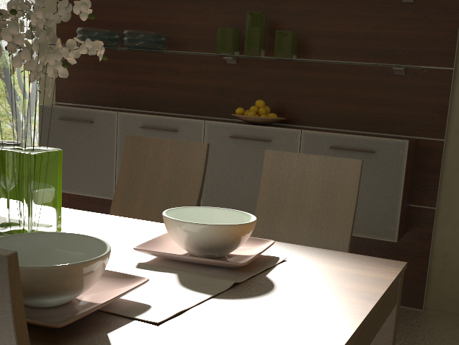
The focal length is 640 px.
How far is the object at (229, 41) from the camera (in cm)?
393.0
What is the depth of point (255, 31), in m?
3.804
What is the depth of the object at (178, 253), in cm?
160.5
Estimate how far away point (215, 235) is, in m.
1.546
